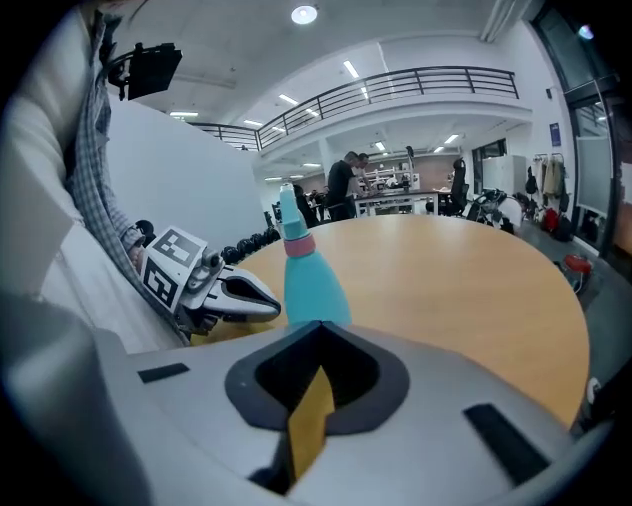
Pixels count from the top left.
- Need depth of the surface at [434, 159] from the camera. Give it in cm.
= 380
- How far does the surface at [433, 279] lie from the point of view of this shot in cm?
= 22
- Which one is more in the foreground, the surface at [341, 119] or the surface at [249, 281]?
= surface at [249, 281]
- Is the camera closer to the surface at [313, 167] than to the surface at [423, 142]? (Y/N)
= N.
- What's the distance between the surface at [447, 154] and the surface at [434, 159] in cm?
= 52
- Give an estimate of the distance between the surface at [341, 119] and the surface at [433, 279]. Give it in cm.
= 454
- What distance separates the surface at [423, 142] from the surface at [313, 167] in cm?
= 395
